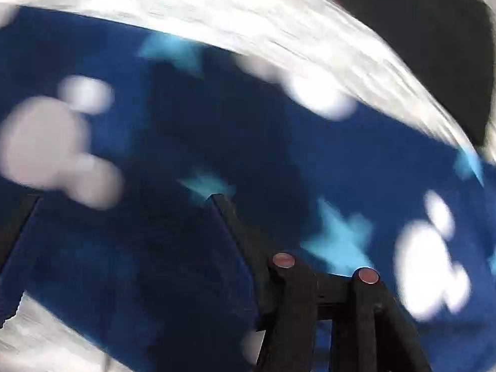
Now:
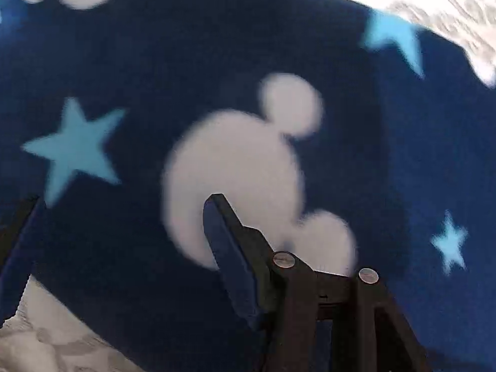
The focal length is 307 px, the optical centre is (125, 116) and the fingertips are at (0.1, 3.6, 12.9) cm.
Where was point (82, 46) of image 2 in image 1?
out of view
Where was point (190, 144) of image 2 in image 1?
[15, 116]
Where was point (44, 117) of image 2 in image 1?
out of view
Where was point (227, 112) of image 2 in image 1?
[39, 97]
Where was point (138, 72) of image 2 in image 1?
[5, 76]
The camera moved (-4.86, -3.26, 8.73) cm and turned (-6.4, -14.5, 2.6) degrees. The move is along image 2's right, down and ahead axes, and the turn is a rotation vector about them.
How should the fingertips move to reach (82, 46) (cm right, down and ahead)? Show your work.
Match in image 1: out of view, so can't triangulate
Depth by eye ≈ 17.8 cm
Right of the camera ≈ -2.6 cm
Down from the camera ≈ -4.2 cm
From the fingertips = (right, down, depth) - fingertips = (-2.6, -4.2, 17.8) - (0.1, 3.6, 12.9) = (-2.7, -7.8, 4.9) cm
Would closing now pinch that exact spot? no
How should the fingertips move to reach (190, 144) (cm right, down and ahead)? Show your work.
Match in image 1: (15, 116)
Lens distortion: too large to triangulate
Depth by eye ≈ 13.8 cm
Right of the camera = (x - centre x) * depth / focal length = (190 - 125) * 13.8 / 307 = 2.9 cm
Down from the camera = (y - centre y) * depth / focal length = (144 - 116) * 13.8 / 307 = 1.3 cm
From the fingertips = (right, down, depth) - fingertips = (2.9, 1.3, 13.8) - (0.1, 3.6, 12.9) = (2.8, -2.3, 0.9) cm
Would closing now pinch that exact spot? no
